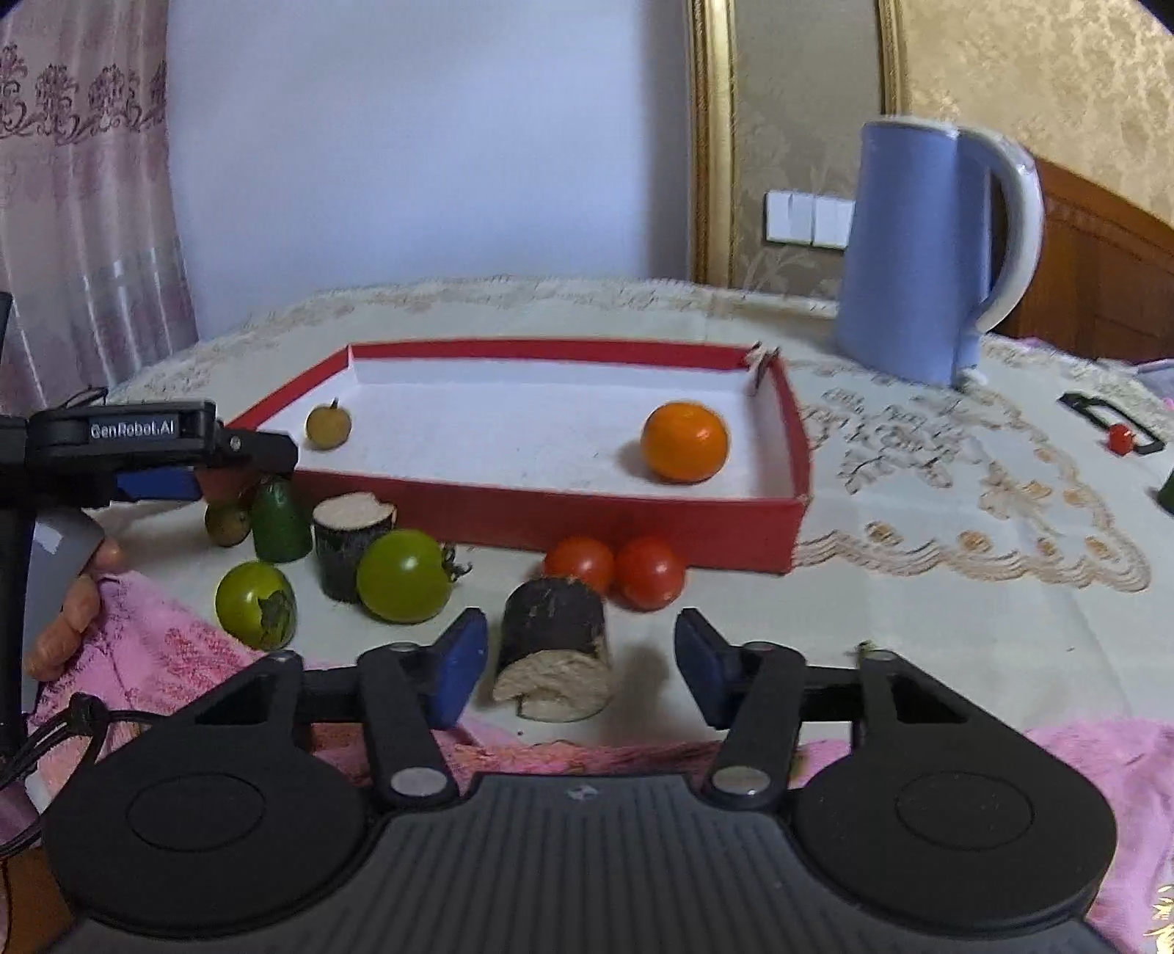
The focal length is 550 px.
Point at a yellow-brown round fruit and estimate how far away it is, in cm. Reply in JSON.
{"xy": [328, 425], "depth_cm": 30.1}
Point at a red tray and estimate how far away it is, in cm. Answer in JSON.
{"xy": [495, 442], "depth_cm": 31.2}
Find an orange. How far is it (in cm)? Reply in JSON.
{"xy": [687, 439], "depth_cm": 25.3}
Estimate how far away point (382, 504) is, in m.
0.213
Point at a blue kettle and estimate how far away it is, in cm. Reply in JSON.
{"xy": [919, 296], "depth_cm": 36.4}
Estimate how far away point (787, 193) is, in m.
0.798
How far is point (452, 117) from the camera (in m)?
0.861
